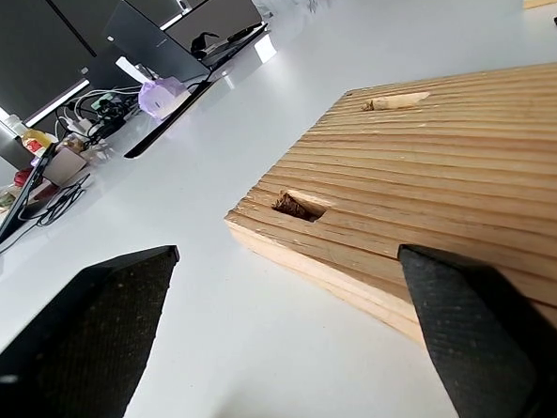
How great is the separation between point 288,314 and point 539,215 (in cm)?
10.2

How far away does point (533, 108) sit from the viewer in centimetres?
13.1

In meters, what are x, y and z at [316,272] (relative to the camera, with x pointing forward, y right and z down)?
(0.129, 0.017, 0.030)

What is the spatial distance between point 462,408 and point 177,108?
722 millimetres

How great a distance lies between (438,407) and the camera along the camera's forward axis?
0.082m

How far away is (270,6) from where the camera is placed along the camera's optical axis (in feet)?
3.396

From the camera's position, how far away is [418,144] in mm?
148

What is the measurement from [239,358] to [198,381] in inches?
0.88

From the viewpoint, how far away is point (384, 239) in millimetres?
114

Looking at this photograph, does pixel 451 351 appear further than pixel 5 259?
No

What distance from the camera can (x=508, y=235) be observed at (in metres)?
0.094

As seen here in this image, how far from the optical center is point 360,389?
3.76 inches

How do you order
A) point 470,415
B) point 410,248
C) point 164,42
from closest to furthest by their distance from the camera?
point 470,415
point 410,248
point 164,42

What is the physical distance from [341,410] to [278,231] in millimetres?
81

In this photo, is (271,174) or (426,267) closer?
(426,267)

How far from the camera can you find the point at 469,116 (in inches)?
5.80

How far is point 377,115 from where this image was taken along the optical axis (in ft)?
0.622

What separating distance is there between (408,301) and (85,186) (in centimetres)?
68.3

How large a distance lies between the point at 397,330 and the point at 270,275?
0.241 feet

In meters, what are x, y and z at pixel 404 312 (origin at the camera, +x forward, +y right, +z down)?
(0.096, 0.044, 0.036)

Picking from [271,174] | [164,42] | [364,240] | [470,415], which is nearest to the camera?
[470,415]

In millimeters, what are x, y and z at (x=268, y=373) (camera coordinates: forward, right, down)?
(116, -4, 70)
